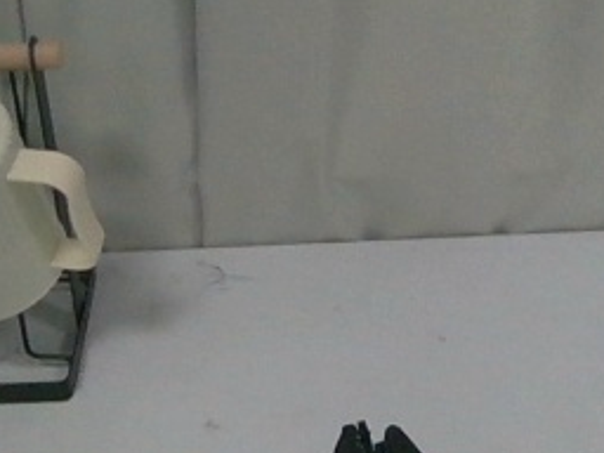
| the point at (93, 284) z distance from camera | 0.592 m |
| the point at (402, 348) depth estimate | 0.544 m |
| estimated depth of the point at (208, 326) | 0.560 m |
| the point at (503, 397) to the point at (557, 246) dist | 0.166 m |
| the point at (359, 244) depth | 0.643 m |
